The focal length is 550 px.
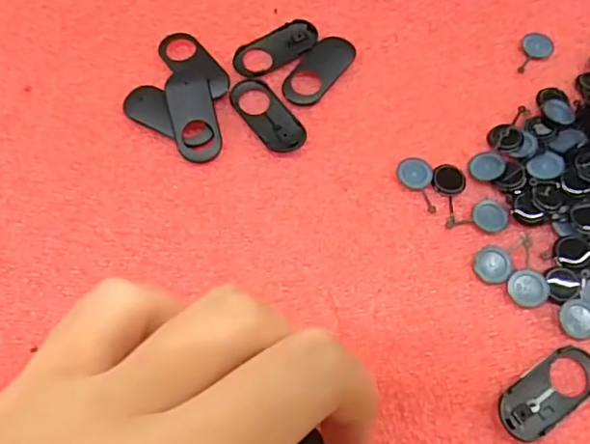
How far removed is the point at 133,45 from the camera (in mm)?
191

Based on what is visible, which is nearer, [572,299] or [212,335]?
[212,335]

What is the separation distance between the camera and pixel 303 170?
173 mm

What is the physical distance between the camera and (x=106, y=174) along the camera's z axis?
170 mm

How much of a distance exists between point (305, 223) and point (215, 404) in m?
0.078

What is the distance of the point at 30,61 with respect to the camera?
0.188 metres

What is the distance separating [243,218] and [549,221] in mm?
92

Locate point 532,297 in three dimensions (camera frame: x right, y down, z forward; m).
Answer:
(0.067, 0.021, 0.155)

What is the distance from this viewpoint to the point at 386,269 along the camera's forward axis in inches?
6.32

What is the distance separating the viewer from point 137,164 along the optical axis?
0.172 m

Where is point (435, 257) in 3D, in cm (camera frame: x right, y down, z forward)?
(4.1, 1.0, 16.3)

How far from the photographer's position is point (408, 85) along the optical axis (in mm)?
188

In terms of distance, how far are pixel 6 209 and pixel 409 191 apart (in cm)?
12.2

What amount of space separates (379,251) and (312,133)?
0.045m

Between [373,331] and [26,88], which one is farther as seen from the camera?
[26,88]

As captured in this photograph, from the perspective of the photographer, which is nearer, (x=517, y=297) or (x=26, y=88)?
(x=517, y=297)

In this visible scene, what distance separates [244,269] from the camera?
15.9 cm

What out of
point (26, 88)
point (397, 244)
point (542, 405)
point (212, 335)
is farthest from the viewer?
point (26, 88)

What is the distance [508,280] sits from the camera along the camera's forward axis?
0.158 m

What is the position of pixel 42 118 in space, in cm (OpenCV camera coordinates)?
(-8.2, -3.4, 17.9)

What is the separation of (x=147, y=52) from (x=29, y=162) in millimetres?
54

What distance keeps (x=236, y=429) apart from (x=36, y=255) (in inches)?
3.80

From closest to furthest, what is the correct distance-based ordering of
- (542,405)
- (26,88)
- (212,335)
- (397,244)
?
(212,335) < (542,405) < (397,244) < (26,88)
